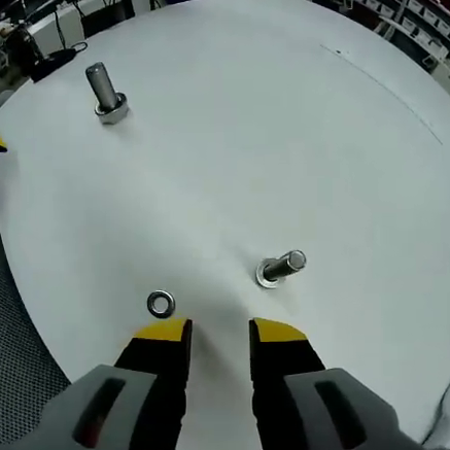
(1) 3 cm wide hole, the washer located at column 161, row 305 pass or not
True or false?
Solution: true
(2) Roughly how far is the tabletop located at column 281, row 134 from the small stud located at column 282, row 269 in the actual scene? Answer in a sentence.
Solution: The real-world distance between the tabletop located at column 281, row 134 and the small stud located at column 282, row 269 is approximately 13.8 cm.
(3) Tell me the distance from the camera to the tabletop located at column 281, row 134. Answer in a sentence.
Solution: The estimated depth of the tabletop located at column 281, row 134 from the camera is 18.4 cm.
